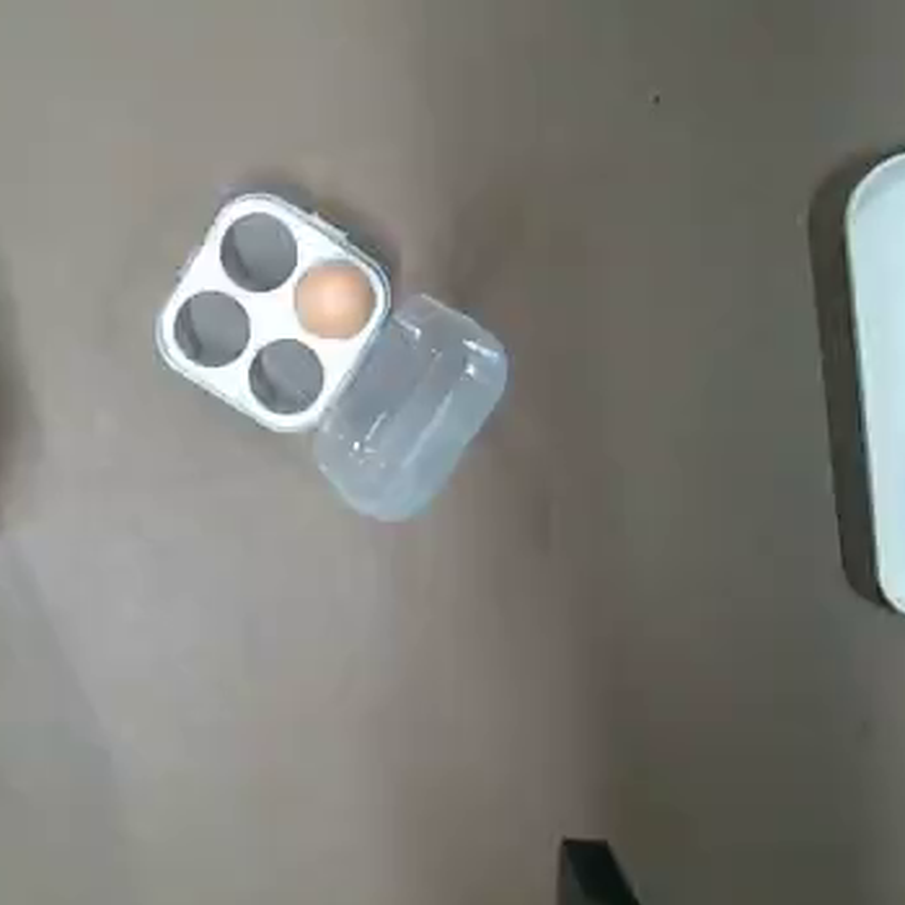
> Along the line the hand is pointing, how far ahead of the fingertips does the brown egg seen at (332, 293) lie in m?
0.368 meters.
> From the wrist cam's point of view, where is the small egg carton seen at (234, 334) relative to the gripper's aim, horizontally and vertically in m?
Left 0.047 meters, up 0.106 meters.
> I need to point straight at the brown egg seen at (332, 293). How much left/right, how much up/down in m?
Right 0.007 meters, up 0.124 meters.
